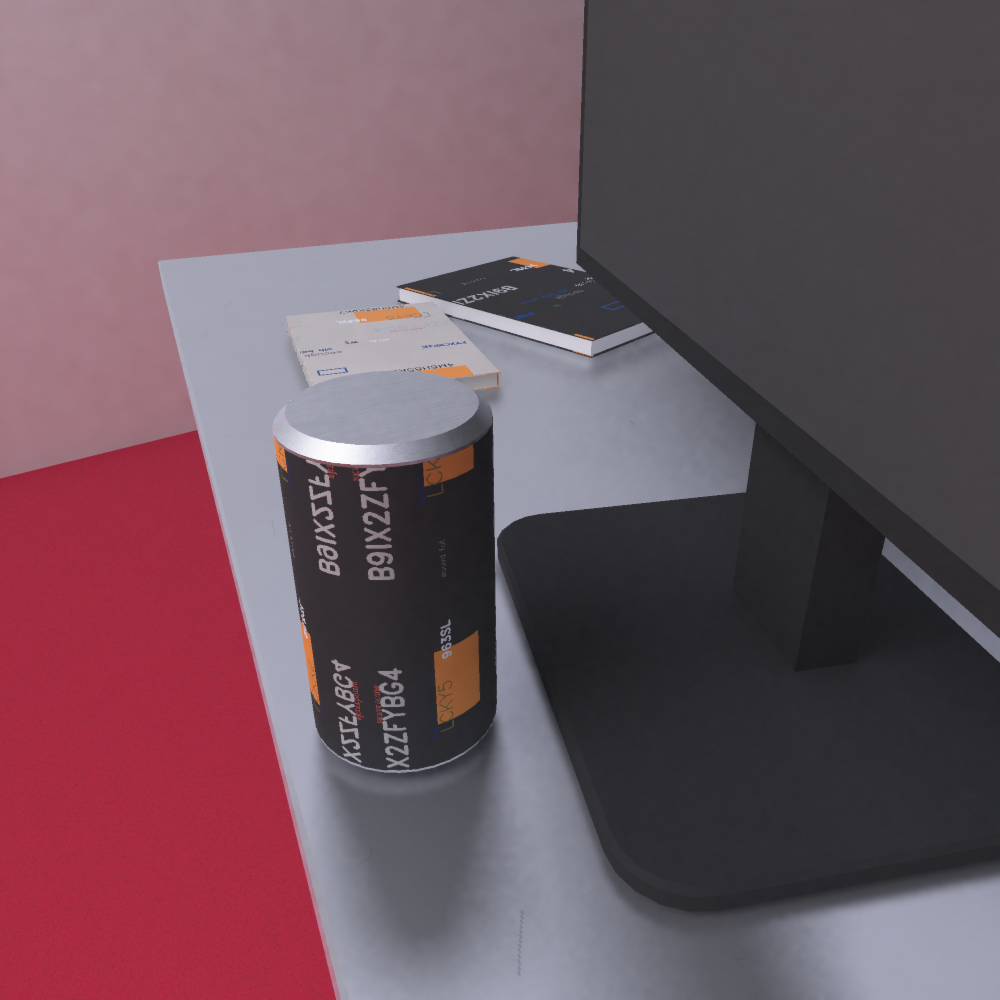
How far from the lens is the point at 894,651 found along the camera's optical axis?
1.105 feet

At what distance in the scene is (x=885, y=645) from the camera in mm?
340

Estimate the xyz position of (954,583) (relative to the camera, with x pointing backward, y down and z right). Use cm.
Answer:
(-21.9, 2.1, 11.3)

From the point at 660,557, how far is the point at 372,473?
193mm

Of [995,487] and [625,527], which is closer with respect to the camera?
[995,487]

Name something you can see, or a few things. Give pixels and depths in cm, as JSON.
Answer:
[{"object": "book", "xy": [533, 304], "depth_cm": 73.8}]

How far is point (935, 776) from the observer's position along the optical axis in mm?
281

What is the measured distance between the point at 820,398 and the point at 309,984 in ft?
3.71

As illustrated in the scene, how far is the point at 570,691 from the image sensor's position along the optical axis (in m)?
0.32

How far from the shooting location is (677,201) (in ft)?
1.20

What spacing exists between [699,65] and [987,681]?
9.91 inches

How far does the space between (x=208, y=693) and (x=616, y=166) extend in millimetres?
1424

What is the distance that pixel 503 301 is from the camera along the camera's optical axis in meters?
0.75

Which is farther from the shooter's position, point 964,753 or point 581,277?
point 581,277

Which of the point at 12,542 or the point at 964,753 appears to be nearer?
the point at 964,753

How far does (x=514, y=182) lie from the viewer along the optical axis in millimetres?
2987

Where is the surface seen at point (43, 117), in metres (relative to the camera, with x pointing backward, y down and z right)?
(-2.138, -0.927, -1.107)

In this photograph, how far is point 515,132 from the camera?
2914 millimetres
